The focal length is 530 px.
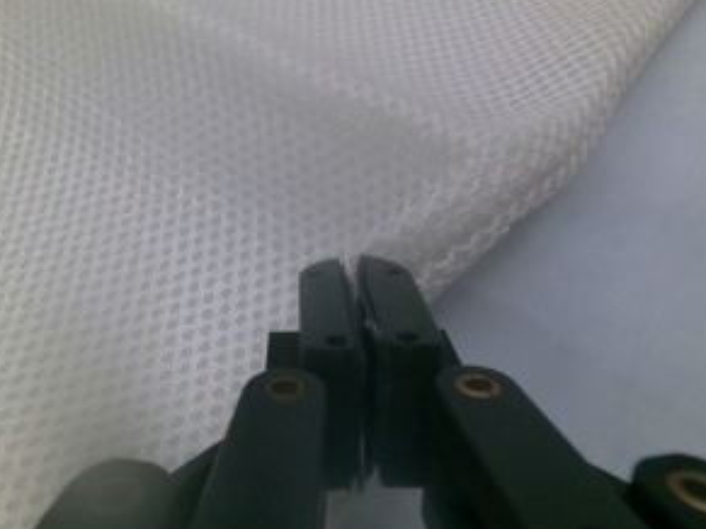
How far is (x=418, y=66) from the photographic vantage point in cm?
17.4

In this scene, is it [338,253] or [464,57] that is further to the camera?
[464,57]

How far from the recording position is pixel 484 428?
0.06 meters

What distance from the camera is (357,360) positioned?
0.08 m

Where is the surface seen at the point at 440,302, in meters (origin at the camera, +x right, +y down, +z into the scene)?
(0.022, 0.010, 0.140)

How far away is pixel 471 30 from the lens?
184 mm

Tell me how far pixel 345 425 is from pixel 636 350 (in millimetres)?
94

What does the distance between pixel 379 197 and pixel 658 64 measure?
0.13m

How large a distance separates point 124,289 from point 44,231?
3.4cm

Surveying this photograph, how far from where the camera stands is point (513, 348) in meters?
0.14

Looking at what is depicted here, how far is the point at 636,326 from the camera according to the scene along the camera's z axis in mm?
142

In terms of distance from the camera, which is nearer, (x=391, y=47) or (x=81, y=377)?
(x=81, y=377)

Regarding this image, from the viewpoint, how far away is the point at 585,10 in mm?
185

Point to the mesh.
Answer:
(471, 239)

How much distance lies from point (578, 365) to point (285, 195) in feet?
0.28

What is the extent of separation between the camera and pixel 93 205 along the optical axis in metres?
0.14

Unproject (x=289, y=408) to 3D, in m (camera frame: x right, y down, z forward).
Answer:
(-0.008, 0.018, 0.065)
